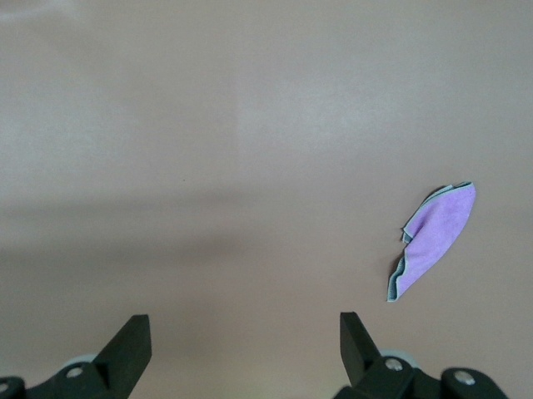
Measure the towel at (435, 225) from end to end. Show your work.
True size ≈ 25.7 cm
Edge pixels: (389, 286), (468, 182)
Size in the image = √((468 − 389)² + (286 − 182)²) = 131 px
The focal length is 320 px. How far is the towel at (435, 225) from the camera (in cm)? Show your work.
Depth = focal length × true size / size in the image = 320 × 25.7 / 131 = 62.8 cm
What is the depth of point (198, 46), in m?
0.596
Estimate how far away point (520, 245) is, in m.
0.641
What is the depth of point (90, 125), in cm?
62.3
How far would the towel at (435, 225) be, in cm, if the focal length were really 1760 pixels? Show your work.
Depth = focal length × true size / size in the image = 1760 × 25.7 / 131 = 345.3 cm
